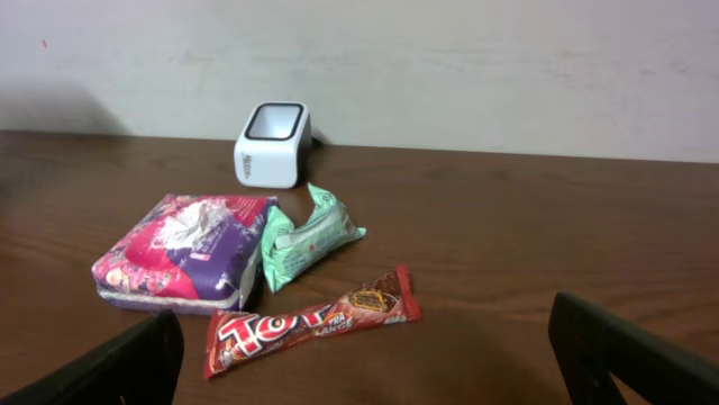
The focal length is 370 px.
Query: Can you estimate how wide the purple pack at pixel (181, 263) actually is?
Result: 12.6 centimetres
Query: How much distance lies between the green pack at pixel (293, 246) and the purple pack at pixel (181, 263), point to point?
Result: 9.2 centimetres
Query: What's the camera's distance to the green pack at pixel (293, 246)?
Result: 32.7 centimetres
